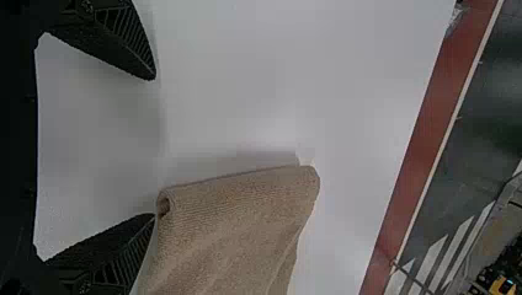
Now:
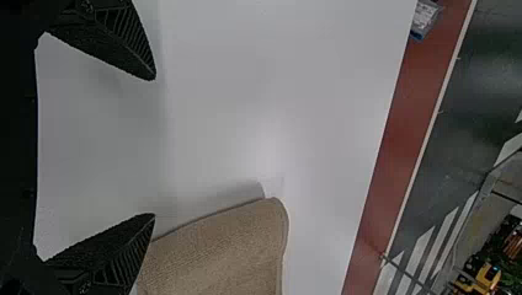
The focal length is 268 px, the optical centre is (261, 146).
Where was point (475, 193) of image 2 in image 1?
[492, 203]
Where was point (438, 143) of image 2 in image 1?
[455, 149]
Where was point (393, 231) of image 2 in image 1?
[404, 238]
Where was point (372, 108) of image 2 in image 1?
[404, 105]
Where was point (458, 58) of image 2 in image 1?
[480, 62]
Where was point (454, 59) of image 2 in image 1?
[476, 63]
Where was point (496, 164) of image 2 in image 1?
[515, 173]
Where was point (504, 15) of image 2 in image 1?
out of view
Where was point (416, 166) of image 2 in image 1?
[431, 172]
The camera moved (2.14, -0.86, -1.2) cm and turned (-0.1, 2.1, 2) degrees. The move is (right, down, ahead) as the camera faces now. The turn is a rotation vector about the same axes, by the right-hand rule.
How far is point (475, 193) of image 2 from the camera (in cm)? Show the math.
Match in image 1: (492, 203)
Lens distortion: small
Without the rotation = (492, 203) rotated by (0.1, -2.1, -2) degrees = (477, 193)
Disparity in x = 477 - 475 = 2 px, too small to triangulate
Estimated depth ≈ 495.9 cm
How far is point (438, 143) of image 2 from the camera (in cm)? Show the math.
Match in image 1: (455, 149)
Lens distortion: small
Without the rotation = (455, 149) rotated by (0.1, -2.1, -2) degrees = (440, 142)
Disparity in x = 440 - 438 = 2 px, too small to triangulate
Estimated depth ≈ 288.4 cm
